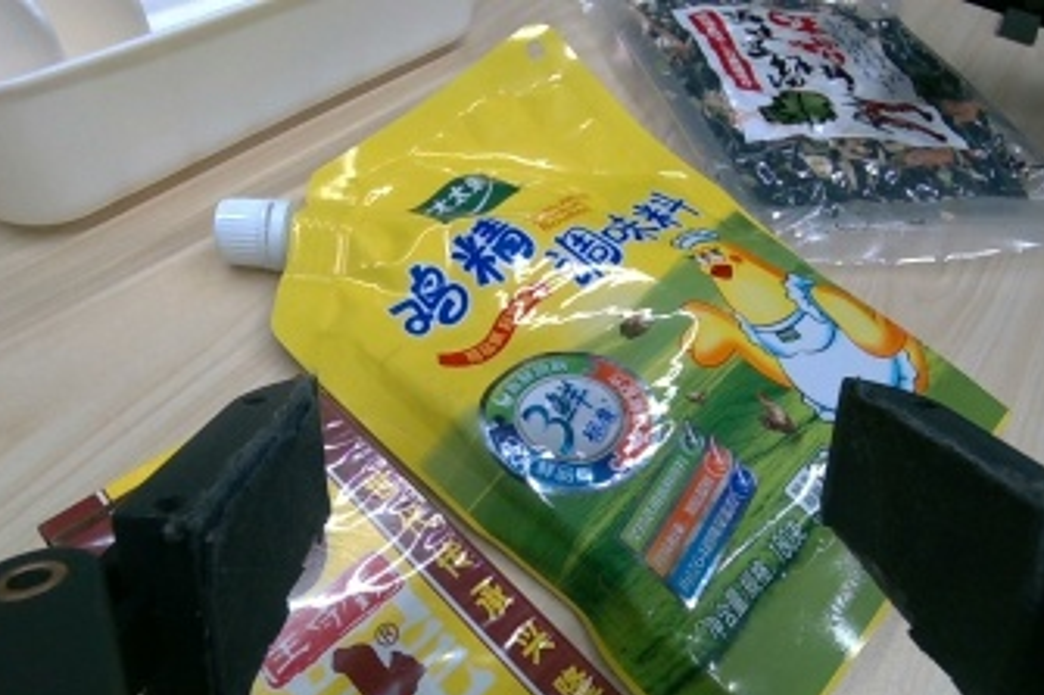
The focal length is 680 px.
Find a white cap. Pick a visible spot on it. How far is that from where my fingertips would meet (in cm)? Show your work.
Where the fingertips would meet: pixel (575, 419), depth ~ 11.4 cm
White cap: pixel (253, 222), depth ~ 19.2 cm
Forward = object depth - fingertip depth = 19.2 - 11.4 = 7.8 cm
Right of the fingertips ~ -8.5 cm
Down from the fingertips ~ -5.1 cm
Total distance = sqrt(forward**2 + right**2 + down**2) = sqrt(7.8**2 + (-8.5)**2 + (-5.1)**2) = 12.6 cm
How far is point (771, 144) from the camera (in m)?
0.261
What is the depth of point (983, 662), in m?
0.071
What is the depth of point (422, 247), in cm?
19.7
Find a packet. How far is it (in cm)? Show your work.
Location: (578, 341)
Opposite edges: (341, 156), (879, 605)
Apparent span = sqrt((879 - 341)**2 + (605 - 156)**2) = 701 px
True span ~ 19.8 cm
Distance = focal length * true span / apparent span = 680 * 19.8 / 701 = 19.2 cm
